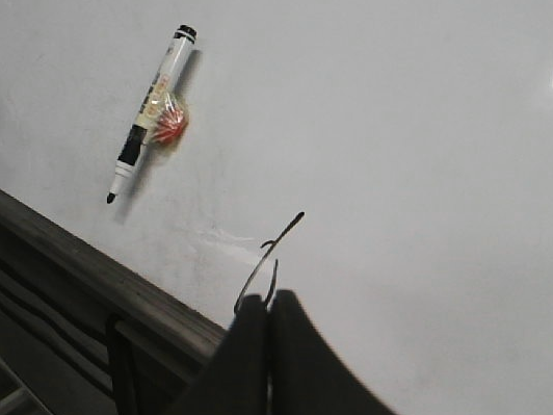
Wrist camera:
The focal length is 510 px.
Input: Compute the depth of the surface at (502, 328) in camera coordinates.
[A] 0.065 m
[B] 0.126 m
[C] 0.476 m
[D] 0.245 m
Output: D
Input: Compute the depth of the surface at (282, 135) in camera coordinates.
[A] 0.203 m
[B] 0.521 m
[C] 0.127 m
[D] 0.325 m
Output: D
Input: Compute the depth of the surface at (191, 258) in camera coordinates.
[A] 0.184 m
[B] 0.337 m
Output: B
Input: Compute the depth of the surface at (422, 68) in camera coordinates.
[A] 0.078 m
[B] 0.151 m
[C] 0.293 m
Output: C
